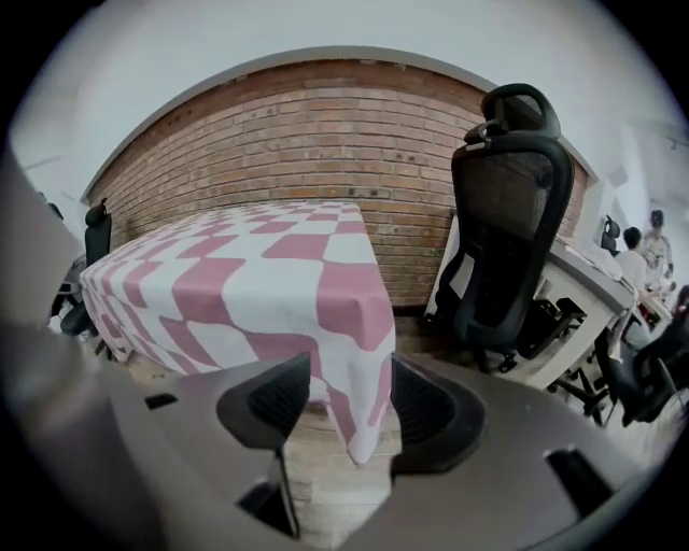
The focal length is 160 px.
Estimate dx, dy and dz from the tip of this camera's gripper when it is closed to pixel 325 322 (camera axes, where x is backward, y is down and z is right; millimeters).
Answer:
(-11, -18, -9)

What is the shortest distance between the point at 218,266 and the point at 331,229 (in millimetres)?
160

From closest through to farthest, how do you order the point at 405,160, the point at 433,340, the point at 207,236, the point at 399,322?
the point at 207,236 < the point at 405,160 < the point at 433,340 < the point at 399,322

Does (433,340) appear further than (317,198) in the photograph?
Yes

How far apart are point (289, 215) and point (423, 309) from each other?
108.6 cm

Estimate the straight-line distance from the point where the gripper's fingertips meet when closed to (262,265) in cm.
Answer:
10.0

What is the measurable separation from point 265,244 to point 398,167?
2.494 feet

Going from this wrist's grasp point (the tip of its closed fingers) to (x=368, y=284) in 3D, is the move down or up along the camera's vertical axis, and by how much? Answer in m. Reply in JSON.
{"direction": "up", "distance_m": 0.047}

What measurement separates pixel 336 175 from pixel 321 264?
0.721 m

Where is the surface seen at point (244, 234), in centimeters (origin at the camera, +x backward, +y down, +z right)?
(-22.7, -6.6, -16.1)

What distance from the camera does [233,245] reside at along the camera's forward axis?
18.0 centimetres

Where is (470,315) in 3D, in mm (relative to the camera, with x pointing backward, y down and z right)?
(-500, 146, 450)

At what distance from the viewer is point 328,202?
59.9cm

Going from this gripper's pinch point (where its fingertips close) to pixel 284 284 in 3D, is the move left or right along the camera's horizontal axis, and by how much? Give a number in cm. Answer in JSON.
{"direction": "left", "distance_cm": 3.8}

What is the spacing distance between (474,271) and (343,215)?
480mm

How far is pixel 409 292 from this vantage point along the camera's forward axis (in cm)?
103.3

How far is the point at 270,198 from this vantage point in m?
0.744

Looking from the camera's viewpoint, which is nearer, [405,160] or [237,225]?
[237,225]

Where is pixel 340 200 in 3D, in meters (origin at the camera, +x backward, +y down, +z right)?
(-0.755, -0.369, -0.033)

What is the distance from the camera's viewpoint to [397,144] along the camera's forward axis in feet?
2.010

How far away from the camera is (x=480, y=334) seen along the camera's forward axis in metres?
0.462

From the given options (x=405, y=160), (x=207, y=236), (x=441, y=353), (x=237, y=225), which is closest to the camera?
(x=207, y=236)

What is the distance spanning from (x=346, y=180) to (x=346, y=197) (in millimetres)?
82

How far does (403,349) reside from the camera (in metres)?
0.910

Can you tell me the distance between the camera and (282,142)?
60.9cm

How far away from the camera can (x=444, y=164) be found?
0.641m
